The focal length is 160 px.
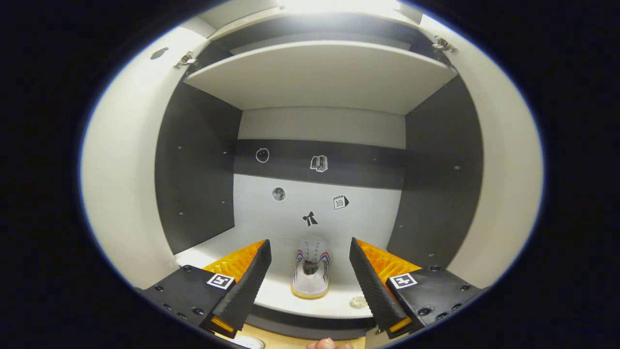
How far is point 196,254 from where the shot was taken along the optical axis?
0.253m

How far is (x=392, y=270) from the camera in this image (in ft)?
0.254

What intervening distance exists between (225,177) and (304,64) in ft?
1.282

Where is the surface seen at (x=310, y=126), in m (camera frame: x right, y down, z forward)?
(-0.001, -0.158, 0.395)

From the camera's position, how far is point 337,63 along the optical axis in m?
0.176

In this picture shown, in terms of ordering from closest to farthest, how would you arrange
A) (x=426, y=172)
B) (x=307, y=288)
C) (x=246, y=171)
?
1. (x=307, y=288)
2. (x=426, y=172)
3. (x=246, y=171)

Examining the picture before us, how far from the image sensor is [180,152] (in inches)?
9.29

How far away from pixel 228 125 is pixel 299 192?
30.4cm

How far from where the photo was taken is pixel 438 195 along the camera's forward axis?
7.67 inches

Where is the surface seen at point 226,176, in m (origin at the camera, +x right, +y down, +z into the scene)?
(-0.253, -0.006, 0.413)

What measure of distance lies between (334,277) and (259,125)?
493mm

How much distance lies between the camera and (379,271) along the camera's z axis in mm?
81

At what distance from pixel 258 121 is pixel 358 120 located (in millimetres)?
290

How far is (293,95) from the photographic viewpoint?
322mm

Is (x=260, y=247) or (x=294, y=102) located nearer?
(x=260, y=247)

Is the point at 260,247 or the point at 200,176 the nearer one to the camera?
the point at 260,247

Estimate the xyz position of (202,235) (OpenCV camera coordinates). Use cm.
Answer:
(-29.4, 17.8, 31.4)

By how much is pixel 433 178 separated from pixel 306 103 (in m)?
0.360

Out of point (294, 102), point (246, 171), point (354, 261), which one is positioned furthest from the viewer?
point (246, 171)

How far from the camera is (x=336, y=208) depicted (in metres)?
0.396

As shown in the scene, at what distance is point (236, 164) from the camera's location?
0.439 metres

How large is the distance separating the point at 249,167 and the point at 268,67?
321 millimetres
